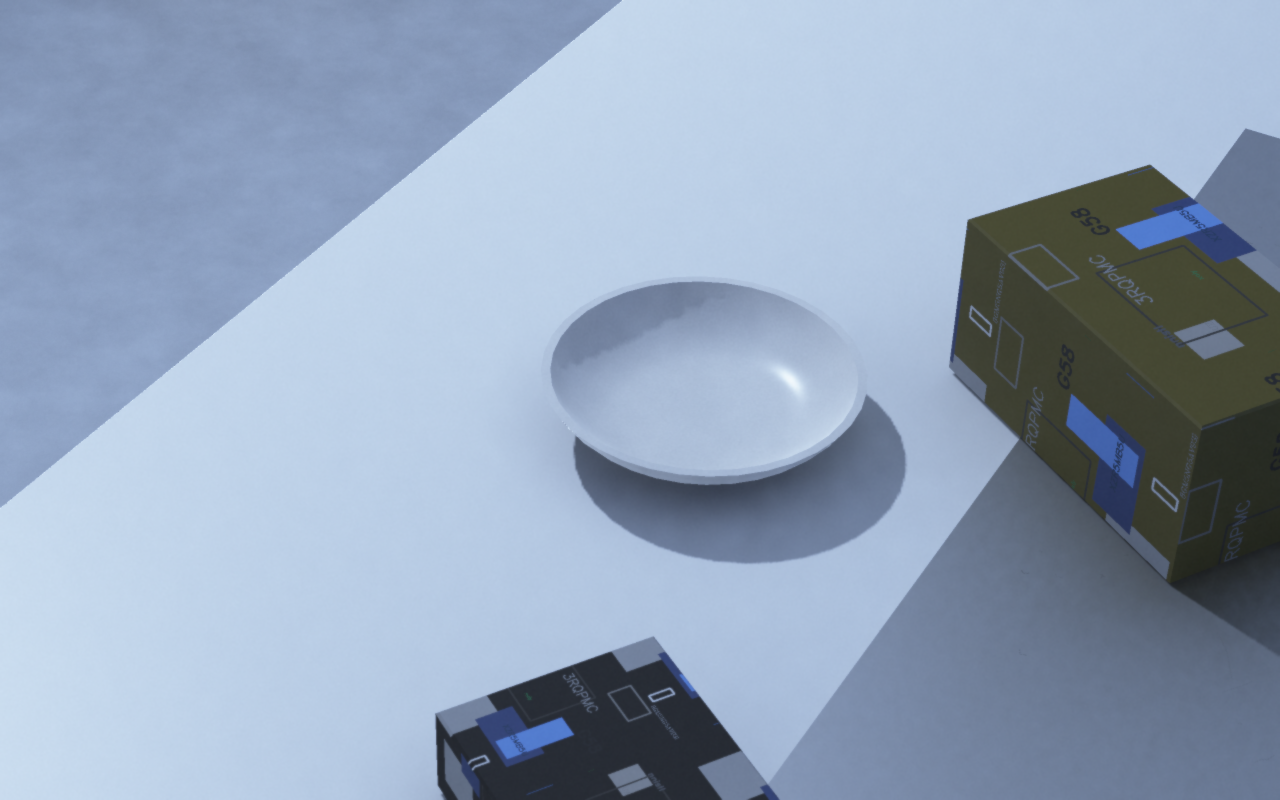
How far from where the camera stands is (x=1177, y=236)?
82.3cm

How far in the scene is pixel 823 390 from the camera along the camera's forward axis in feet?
2.759

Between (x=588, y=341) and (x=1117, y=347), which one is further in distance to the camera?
(x=588, y=341)

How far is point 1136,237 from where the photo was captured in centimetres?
82.2

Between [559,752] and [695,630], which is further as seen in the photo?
[695,630]

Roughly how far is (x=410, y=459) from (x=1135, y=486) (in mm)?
227

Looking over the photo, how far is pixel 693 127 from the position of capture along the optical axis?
3.224 ft

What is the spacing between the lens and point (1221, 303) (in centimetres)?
79.5

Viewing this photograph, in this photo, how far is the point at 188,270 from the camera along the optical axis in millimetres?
2114

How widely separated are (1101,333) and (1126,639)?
93 millimetres

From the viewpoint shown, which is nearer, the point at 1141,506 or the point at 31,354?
the point at 1141,506

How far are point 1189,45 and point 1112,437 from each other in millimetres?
305

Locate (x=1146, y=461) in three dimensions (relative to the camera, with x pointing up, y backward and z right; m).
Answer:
(-0.018, -0.776, 0.152)

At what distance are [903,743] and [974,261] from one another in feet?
0.585

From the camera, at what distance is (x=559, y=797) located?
0.670m

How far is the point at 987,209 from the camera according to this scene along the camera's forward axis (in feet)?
3.097

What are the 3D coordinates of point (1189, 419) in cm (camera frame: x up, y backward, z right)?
(-0.6, -75.0, 16.0)

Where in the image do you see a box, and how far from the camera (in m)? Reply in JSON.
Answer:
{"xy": [1133, 361], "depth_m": 0.770}
